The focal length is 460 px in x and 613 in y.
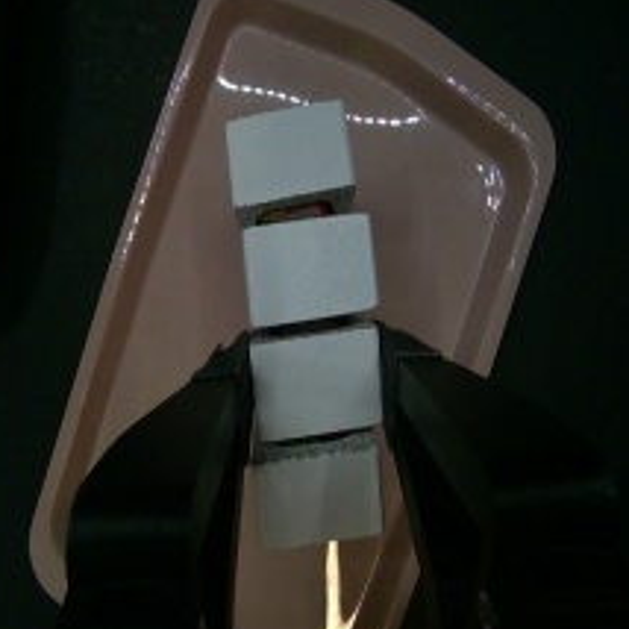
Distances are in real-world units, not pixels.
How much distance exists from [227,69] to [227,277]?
65 millimetres

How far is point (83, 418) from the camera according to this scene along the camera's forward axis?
18.6 cm

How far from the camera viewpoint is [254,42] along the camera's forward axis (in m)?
0.189

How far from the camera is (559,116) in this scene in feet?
0.636

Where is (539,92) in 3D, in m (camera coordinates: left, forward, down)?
(-0.094, 0.193, -0.069)

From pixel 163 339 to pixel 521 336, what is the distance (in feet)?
0.496

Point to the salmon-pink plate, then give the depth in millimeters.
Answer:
(459, 171), 194 millimeters

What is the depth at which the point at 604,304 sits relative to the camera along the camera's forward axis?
7.81 inches

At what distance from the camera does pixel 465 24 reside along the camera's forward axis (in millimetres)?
191

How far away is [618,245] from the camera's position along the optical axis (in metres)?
0.197

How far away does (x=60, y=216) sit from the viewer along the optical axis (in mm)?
191

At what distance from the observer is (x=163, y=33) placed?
188mm

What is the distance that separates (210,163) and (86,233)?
0.189 ft

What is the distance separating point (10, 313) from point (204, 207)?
0.305 feet

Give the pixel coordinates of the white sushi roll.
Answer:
(307,274)

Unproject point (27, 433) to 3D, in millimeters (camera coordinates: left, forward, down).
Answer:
(124, 195, 39)
